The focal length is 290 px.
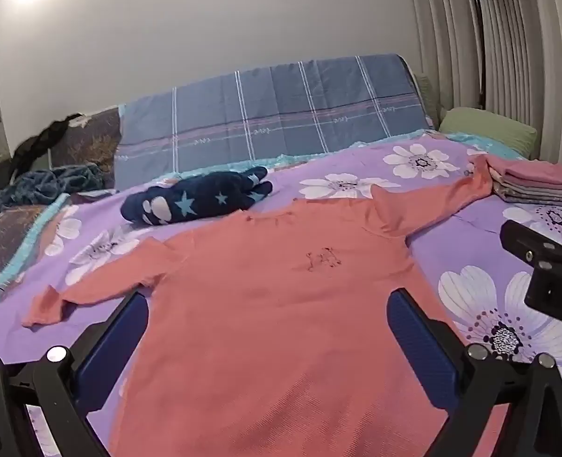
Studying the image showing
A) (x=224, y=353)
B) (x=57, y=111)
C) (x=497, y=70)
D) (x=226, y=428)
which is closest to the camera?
(x=226, y=428)

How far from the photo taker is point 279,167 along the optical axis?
105.4cm

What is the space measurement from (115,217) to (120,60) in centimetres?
103.0

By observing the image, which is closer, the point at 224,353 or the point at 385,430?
the point at 385,430

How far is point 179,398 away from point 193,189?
1.495ft

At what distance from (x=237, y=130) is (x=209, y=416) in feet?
3.593

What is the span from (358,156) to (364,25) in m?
1.044

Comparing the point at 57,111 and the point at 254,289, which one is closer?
the point at 254,289

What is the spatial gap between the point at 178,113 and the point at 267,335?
113.4 cm

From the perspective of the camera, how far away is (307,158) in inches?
44.06

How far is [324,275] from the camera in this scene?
39.2 centimetres

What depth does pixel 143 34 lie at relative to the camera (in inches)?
44.65

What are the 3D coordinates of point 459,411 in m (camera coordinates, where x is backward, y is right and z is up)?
(-0.047, 0.042, -0.043)

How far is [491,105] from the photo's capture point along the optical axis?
1030 millimetres

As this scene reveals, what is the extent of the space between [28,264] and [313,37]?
5.252 ft

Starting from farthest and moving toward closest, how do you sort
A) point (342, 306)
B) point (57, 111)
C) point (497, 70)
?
1. point (57, 111)
2. point (497, 70)
3. point (342, 306)

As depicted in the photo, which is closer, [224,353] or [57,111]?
[224,353]

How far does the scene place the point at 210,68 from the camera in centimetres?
127.3

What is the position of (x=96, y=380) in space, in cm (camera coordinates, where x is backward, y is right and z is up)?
(-6.4, -5.4, -4.7)

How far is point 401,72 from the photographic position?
4.058 feet

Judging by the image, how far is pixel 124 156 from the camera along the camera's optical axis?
1055 millimetres

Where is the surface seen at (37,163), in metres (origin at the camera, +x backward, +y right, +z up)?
(-1.092, -1.291, 0.323)

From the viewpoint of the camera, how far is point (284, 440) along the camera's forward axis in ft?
0.633
